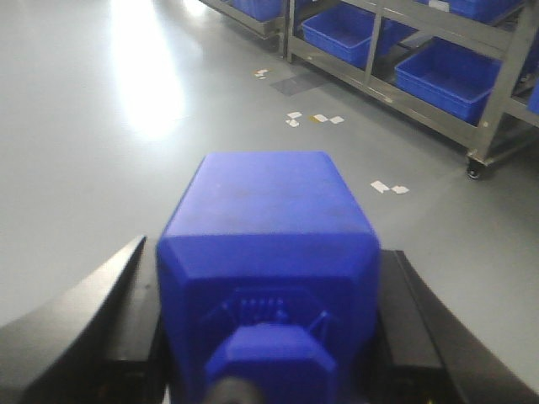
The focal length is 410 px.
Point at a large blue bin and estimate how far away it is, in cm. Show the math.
Pixel: (268, 248)
Endpoints: (159, 278), (377, 278)
Apparent size = 377 - 159 = 218 px
Real size: about 4.3 cm
Distance = focal length * real size / apparent size = 410 * 4.3 / 218 = 8.1 cm
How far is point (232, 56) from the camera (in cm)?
262.0
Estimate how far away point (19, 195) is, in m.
1.62
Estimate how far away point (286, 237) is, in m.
0.08
